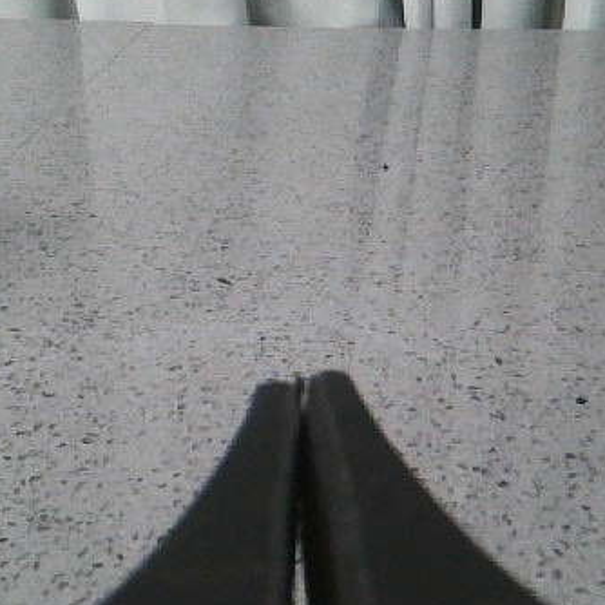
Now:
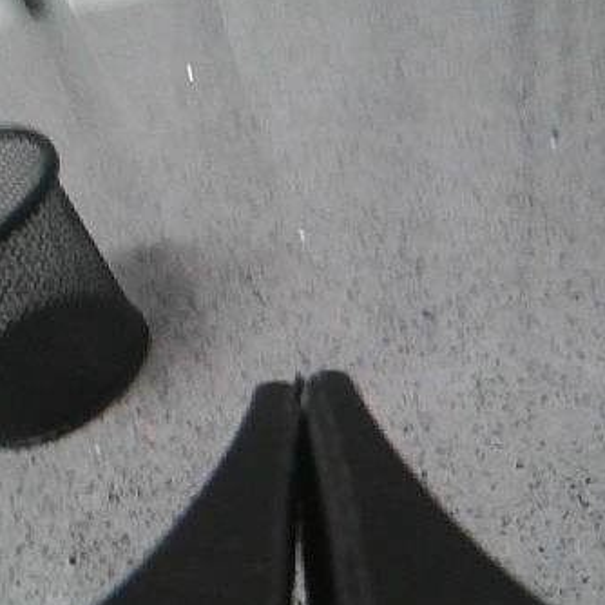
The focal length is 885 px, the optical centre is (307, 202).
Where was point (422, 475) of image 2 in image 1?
[179, 409]
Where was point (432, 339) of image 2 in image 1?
[222, 300]
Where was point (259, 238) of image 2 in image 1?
[62, 203]
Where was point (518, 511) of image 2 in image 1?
hidden
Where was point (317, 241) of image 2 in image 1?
[124, 213]
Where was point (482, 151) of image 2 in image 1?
[313, 169]
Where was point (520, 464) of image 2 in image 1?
hidden
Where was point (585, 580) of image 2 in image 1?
hidden
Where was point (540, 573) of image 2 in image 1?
hidden
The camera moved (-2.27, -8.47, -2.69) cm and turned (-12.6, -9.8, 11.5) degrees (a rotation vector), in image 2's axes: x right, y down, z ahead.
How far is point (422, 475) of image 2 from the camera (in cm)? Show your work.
In image 1: (179, 409)
Lens distortion: small
With the camera's turn undone = (179, 409) rotated by (12.6, 9.8, -11.5) degrees = (355, 216)
Disparity in y = 216 - 475 = -259 px
Pixels from centre = 216 - 202 = 14 px
Depth = (focal length * move down - pixels from centre * move ahead) / disparity = (885 * (-8.47) - 14 * (-2.69)) / (-259) = (-7495.95 - (-37.66)) / (-259) = -7458.29 / (-259) = 28.8 cm
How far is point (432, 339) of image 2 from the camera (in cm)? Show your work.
In image 1: (222, 300)
Lens distortion: small
With the camera's turn undone = (222, 300) rotated by (12.6, 9.8, -11.5) degrees = (375, 105)
Disparity in y = 105 - 339 = -234 px
Pixels from centre = 105 - 202 = -97 px
Depth = (focal length * move down - pixels from centre * move ahead) / disparity = (885 * (-8.47) - (-97) * (-2.69)) / (-234) = (-7495.95 - 260.93) / (-234) = -7756.88 / (-234) = 33.1 cm
